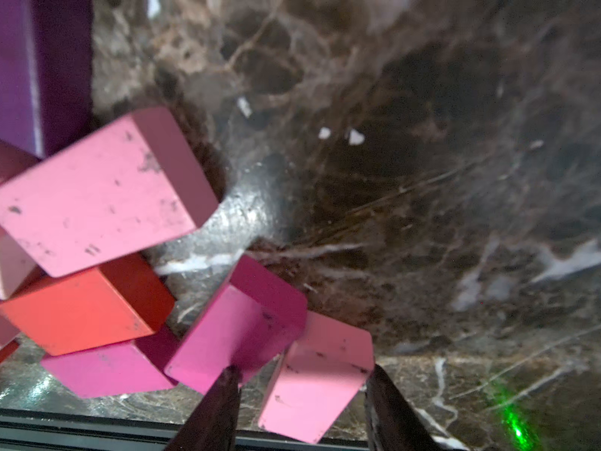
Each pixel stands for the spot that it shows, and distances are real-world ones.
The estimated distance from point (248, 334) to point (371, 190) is 58 millimeters.
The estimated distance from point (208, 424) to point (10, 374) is 183 millimeters.
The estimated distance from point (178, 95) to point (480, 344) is 125 millimeters.
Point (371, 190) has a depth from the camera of 71 millimeters.
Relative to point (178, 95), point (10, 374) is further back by 87 millimeters.
